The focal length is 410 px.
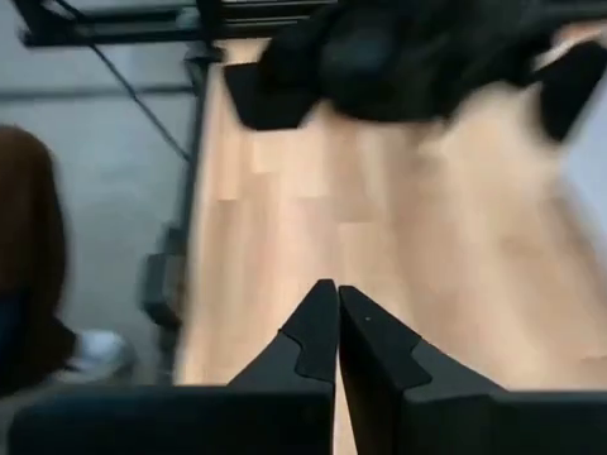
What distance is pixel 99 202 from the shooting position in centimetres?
135.4

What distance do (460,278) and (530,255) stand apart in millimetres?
76

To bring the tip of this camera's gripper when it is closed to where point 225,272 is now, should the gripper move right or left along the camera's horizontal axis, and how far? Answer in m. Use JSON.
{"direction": "left", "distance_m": 0.082}

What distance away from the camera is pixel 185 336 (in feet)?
1.12

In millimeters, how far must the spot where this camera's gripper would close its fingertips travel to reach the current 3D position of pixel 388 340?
37

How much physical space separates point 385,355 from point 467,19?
35.2cm

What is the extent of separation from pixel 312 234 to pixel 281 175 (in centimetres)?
8.7

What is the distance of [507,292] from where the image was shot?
0.37 meters

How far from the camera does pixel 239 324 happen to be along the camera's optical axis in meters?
0.35

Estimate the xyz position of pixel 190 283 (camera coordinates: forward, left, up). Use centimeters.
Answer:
(37.3, 10.4, -5.2)

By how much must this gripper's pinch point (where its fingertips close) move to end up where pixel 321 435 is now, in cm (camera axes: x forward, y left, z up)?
(-7.3, 0.7, 0.1)

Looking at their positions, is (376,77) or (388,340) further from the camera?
(376,77)

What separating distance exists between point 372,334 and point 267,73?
48.3 centimetres

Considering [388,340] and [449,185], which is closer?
[388,340]

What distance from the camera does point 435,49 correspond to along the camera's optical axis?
362 millimetres

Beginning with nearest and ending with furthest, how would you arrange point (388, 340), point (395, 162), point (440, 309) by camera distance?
point (388, 340), point (440, 309), point (395, 162)

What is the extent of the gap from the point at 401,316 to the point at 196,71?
43.5 centimetres

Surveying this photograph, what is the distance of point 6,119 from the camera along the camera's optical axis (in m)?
1.60

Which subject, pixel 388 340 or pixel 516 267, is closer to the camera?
pixel 388 340

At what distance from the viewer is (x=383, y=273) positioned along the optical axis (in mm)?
380

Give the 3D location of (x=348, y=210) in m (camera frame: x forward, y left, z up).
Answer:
(0.424, -0.046, 0.018)

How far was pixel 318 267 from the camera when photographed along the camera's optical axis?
15.12 inches

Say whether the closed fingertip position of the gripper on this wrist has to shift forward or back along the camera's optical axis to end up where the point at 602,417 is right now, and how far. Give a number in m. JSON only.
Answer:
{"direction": "back", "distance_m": 0.073}

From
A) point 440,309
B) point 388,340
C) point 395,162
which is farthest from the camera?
point 395,162

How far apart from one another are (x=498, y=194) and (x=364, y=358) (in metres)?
0.41

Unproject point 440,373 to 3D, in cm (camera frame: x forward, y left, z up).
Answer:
(6.2, -2.1, -2.2)

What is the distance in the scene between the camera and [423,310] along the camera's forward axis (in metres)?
0.36
